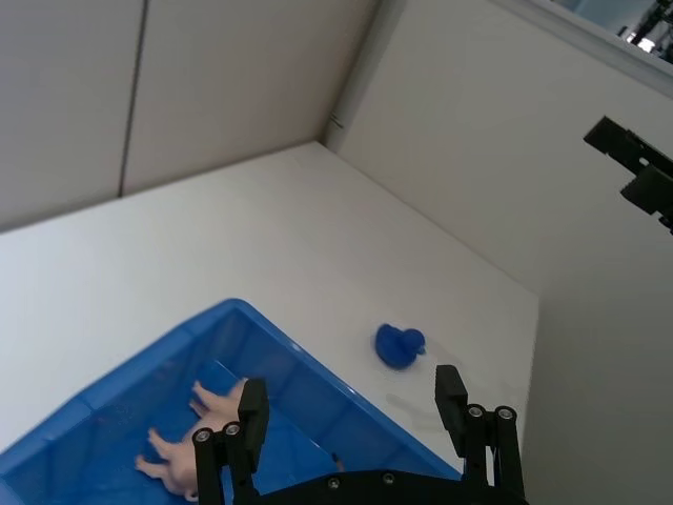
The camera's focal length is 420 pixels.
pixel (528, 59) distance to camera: 582 mm
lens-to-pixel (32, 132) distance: 324 mm
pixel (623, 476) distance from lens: 713 mm
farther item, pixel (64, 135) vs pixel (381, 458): Pixel (64, 135)
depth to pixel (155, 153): 455 mm
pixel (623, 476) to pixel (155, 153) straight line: 896 mm
